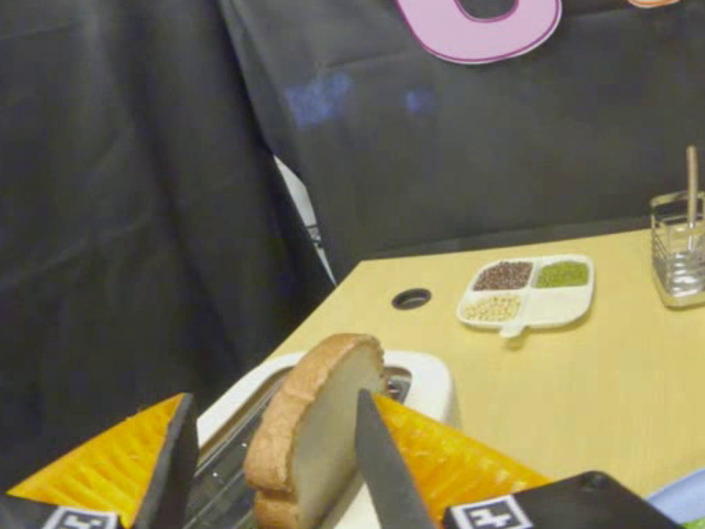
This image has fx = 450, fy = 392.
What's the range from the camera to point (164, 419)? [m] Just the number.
0.121

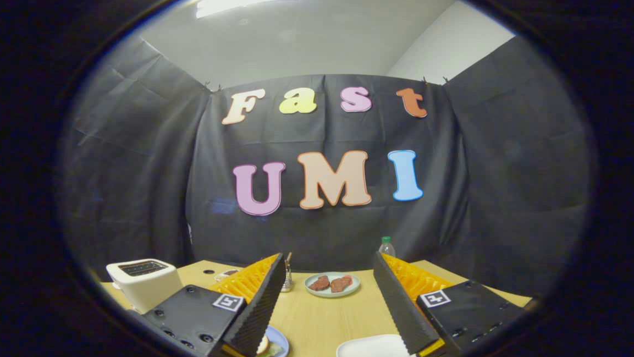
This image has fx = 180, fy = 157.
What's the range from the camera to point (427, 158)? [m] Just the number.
0.908

